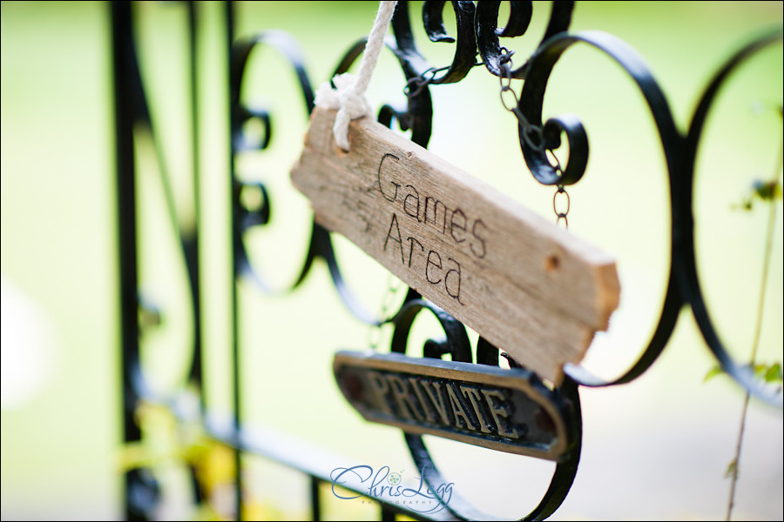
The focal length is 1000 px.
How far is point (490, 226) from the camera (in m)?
0.630
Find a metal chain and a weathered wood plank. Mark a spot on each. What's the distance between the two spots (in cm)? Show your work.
Metal chain: pixel (530, 130), depth ≈ 69.2 cm
Weathered wood plank: pixel (459, 244), depth ≈ 65.4 cm
Gap across the image ≈ 9.4 cm
Depth gap = 69.2 - 65.4 = 3.8 cm
Straight-line distance = sqrt(gap across the image^2 + depth gap^2) = sqrt(9.4^2 + 3.8^2) = 10.1 cm
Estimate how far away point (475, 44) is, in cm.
71.5
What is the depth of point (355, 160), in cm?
73.5
